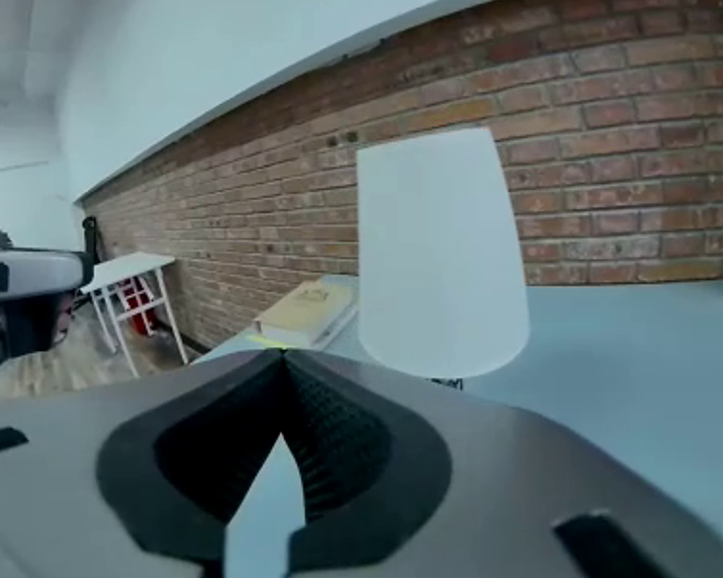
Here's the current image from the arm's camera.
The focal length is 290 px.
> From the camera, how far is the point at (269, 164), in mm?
That's 963 mm.
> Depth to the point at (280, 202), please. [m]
Maybe 1.015 m.
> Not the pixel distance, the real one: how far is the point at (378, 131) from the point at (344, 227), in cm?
Looks like 32.5 cm.
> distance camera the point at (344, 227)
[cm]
Roughly 93.0 cm.
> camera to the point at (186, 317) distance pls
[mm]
Around 1918 mm.
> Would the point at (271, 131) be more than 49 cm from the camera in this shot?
yep
